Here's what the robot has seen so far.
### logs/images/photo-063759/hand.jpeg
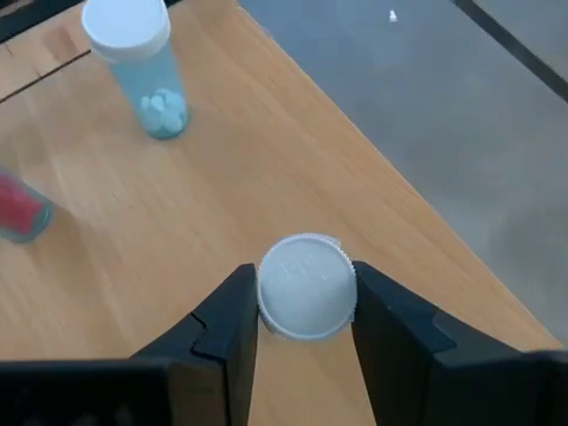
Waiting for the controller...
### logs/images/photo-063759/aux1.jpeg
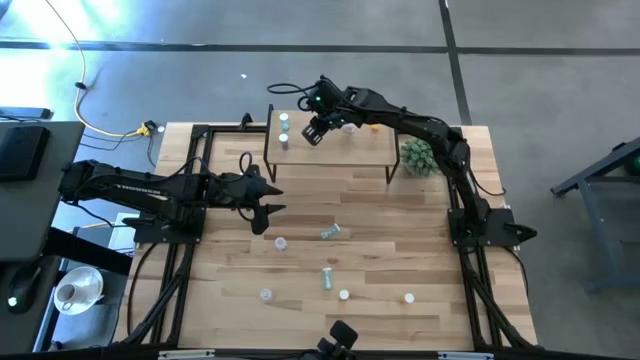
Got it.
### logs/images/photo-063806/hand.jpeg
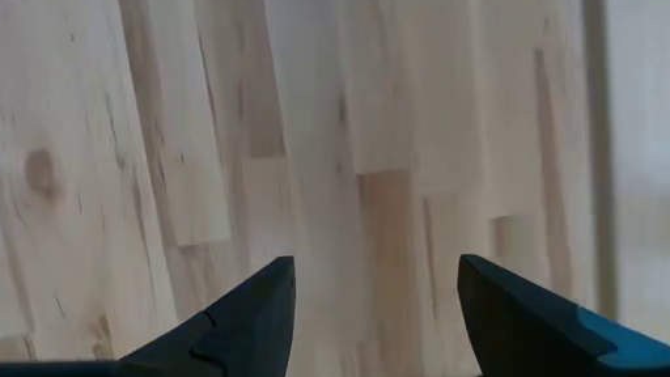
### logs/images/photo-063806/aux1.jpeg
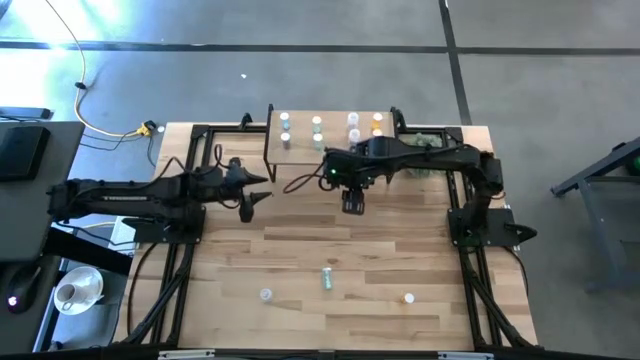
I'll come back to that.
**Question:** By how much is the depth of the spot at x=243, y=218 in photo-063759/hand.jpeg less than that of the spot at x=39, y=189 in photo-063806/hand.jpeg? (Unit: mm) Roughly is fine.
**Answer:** 111 millimeters

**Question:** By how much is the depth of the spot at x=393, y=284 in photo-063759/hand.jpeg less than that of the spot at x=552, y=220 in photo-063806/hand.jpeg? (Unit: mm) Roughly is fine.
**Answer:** 219 millimeters

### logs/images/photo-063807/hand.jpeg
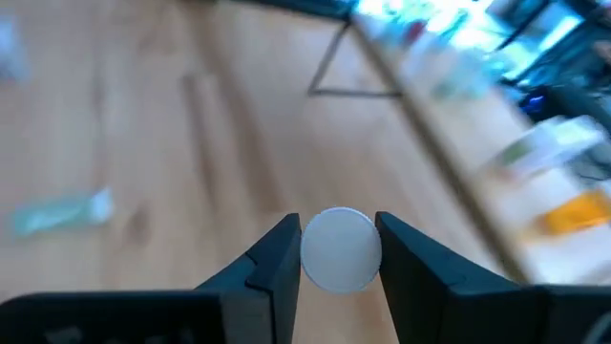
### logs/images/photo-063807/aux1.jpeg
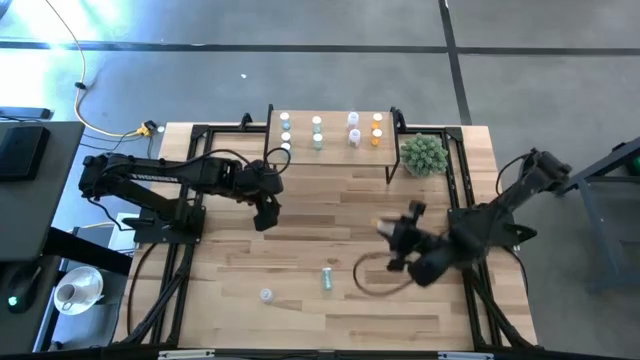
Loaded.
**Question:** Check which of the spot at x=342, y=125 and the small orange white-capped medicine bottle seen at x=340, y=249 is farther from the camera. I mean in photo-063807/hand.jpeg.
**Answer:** the spot at x=342, y=125

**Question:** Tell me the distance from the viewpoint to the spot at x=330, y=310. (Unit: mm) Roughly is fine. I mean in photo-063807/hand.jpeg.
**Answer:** roughly 317 millimeters

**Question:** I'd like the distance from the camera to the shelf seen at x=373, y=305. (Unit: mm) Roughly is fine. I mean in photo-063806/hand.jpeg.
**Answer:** roughly 299 millimeters

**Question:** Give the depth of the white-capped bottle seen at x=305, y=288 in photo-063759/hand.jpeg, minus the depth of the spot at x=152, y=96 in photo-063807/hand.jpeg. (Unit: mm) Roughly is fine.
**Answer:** -298 millimeters

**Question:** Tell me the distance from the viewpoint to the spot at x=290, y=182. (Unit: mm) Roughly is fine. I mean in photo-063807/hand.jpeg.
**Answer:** roughly 395 millimeters

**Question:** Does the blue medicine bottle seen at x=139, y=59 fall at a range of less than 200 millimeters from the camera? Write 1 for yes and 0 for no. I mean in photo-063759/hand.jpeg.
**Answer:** 1

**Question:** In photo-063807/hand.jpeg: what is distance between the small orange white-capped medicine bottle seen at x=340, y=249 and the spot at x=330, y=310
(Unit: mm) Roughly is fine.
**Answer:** roughly 253 millimeters

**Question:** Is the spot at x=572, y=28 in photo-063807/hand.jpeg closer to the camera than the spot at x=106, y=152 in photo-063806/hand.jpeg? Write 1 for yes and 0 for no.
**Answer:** 0

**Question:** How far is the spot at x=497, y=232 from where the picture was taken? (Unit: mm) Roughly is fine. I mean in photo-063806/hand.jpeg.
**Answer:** roughly 305 millimeters

